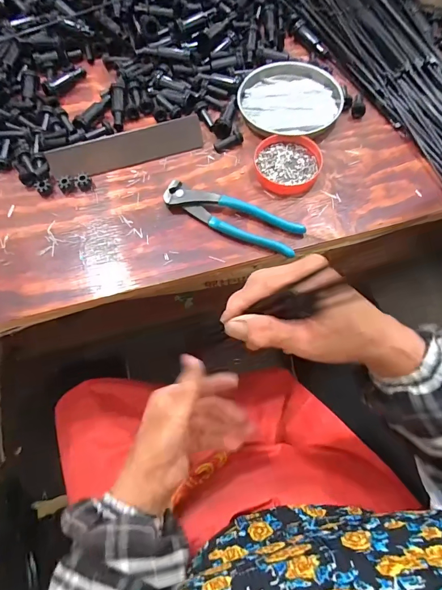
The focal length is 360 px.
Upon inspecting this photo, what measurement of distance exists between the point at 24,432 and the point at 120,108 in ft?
3.376

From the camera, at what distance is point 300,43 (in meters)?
0.534

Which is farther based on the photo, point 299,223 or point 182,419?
point 299,223

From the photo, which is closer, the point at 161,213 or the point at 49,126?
the point at 161,213

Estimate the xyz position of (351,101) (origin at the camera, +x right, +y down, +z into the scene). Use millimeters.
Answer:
(173, -257, 473)

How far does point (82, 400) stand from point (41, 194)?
31.1 cm

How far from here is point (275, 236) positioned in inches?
15.75

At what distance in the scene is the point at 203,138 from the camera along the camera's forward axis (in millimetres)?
467

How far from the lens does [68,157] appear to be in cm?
43.5

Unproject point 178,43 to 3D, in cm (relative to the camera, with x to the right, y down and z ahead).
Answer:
(-6.3, -36.8, 52.1)

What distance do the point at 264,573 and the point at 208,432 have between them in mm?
168

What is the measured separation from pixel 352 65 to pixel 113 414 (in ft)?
2.013

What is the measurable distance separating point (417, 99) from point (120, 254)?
42.7cm

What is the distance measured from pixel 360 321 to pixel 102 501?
267 millimetres

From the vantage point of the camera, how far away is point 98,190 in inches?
17.28

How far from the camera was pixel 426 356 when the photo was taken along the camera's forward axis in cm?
26.7

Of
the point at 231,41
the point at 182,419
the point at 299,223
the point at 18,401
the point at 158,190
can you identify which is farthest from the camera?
the point at 18,401

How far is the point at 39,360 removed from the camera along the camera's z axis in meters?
1.125

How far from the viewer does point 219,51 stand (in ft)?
1.659

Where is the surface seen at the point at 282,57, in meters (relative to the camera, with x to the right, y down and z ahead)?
(0.087, -0.337, 0.503)

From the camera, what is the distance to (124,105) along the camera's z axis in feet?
1.568

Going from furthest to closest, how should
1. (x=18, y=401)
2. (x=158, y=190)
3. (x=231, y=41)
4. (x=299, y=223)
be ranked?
1. (x=18, y=401)
2. (x=231, y=41)
3. (x=158, y=190)
4. (x=299, y=223)

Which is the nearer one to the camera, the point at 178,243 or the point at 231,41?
the point at 178,243
